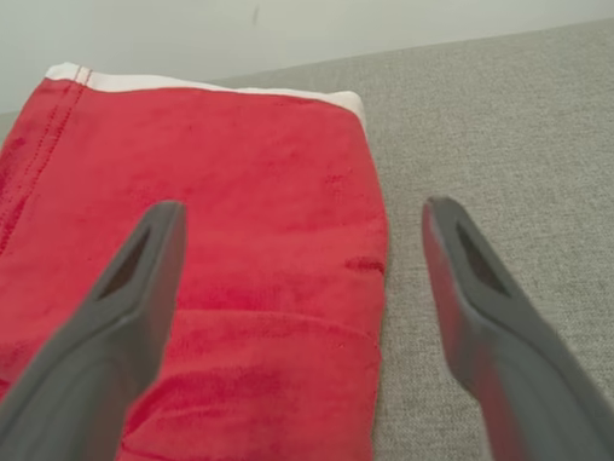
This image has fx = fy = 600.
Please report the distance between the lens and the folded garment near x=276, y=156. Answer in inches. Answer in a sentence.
The camera is separated from the folded garment near x=276, y=156 by 9.3 inches.
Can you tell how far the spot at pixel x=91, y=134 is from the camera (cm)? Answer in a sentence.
The range from the camera to the spot at pixel x=91, y=134 is 24.6 centimeters.
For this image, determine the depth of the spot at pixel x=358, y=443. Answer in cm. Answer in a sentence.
The spot at pixel x=358, y=443 lies at roughly 16.3 centimeters from the camera.
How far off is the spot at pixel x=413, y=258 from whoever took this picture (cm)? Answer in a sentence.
Seen from the camera, the spot at pixel x=413, y=258 lies at a depth of 22.8 centimeters.
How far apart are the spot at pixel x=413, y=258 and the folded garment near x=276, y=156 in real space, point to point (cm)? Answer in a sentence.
A string stretched from the spot at pixel x=413, y=258 to the folded garment near x=276, y=156 would measure 6.8 centimeters.
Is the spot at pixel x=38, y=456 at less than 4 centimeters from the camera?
Nope.
